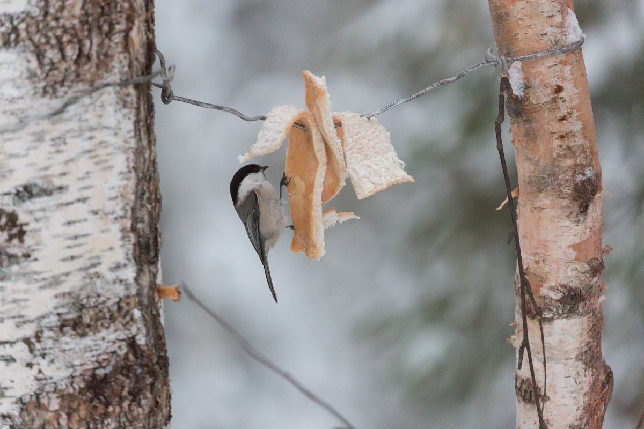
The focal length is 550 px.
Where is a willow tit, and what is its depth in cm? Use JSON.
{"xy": [258, 210], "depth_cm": 55.5}
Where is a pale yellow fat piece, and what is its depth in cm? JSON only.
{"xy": [306, 186], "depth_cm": 43.8}
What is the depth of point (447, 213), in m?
0.768
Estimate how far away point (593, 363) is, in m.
0.494
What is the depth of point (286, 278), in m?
0.783
